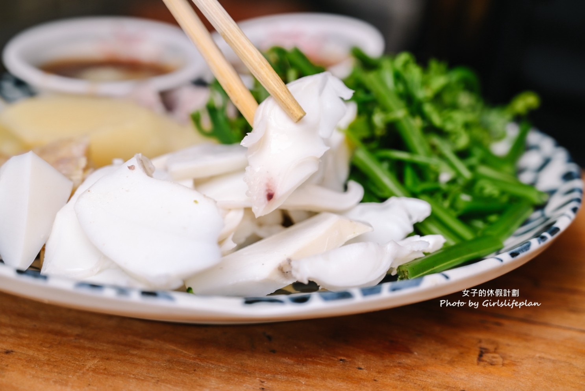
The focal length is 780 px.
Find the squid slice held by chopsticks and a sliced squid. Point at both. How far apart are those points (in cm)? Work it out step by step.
Squid slice held by chopsticks: pixel (292, 140), depth ~ 19.8 cm
Sliced squid: pixel (273, 257), depth ~ 20.1 cm
Difference across the image ~ 3.0 cm
Depth difference = 20.1 - 19.8 = 0.3 cm
Straight-line distance = sqrt(difference across the image**2 + depth difference**2) = sqrt(3.0**2 + 0.3**2) = 3.0 cm
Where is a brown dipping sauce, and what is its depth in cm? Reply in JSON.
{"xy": [106, 69], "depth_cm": 34.9}
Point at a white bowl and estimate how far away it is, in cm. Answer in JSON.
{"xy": [311, 37], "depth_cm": 37.5}
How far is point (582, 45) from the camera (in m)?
0.397
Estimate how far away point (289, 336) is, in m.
0.211
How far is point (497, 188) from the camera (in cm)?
24.8
